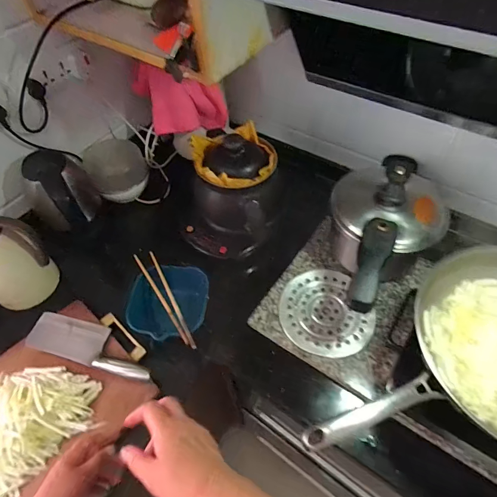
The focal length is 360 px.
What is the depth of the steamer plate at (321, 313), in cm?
72.0
